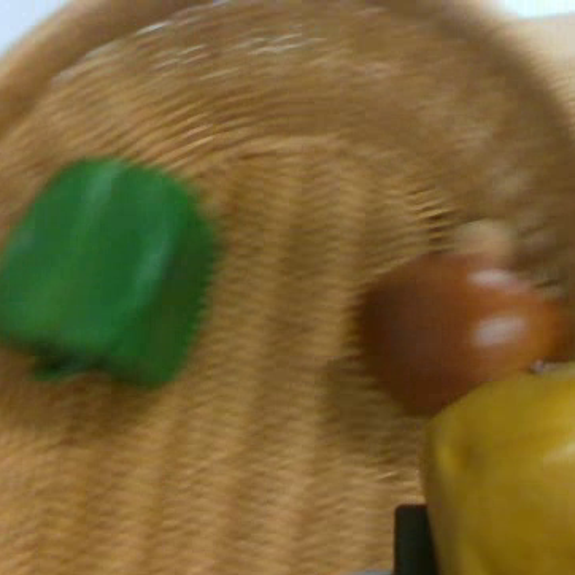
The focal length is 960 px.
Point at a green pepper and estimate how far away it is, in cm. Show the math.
Position in the image: (102, 273)
Opposite edges: (76, 372), (131, 166)
Size in the image = √((131 − 76)² + (372 − 166)²) = 213 px
True size ≈ 7.8 cm
Depth = focal length × true size ÷ size in the image = 960 × 7.8 ÷ 213 = 35.2 cm
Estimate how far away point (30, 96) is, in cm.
37.0
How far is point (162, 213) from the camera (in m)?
0.35
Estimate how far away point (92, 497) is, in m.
0.39
